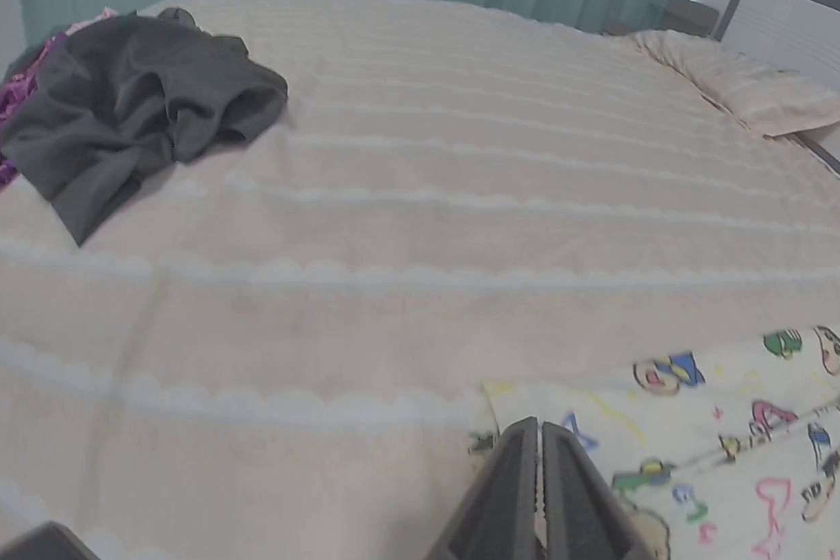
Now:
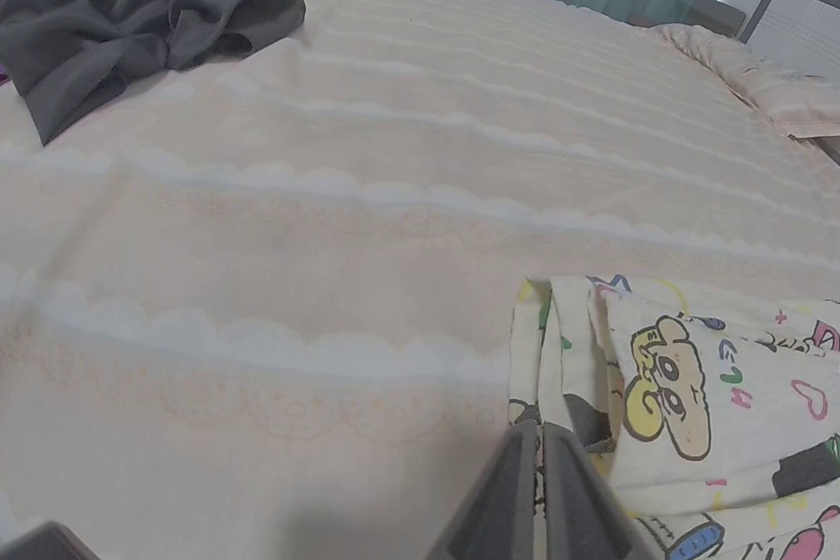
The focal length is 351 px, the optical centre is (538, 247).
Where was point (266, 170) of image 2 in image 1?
[277, 266]
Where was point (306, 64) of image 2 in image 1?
[295, 149]
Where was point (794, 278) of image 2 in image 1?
[741, 298]
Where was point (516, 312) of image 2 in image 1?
[474, 365]
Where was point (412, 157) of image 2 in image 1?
[389, 239]
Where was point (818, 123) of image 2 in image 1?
[793, 119]
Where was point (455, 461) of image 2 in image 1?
[432, 476]
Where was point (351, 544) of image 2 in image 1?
[367, 533]
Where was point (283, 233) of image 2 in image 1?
[298, 321]
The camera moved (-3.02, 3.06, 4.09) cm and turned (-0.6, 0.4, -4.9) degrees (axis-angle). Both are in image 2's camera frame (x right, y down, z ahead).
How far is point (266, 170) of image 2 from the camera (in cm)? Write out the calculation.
Same point in image 1: (277, 266)
Lens distortion: too large to triangulate
Depth: about 13.0 cm
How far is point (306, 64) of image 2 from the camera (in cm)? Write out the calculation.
Same point in image 1: (295, 149)
Lens distortion: too large to triangulate
Depth: about 20.4 cm
